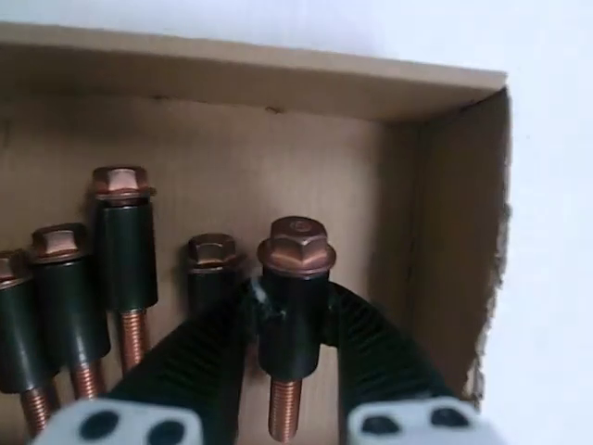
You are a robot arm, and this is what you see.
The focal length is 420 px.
* **the black sleeve range from camera (cm):** 12.0
* **the black sleeve grasp width (cm):** 2.0
* **the box z-depth (cm):** 11.9
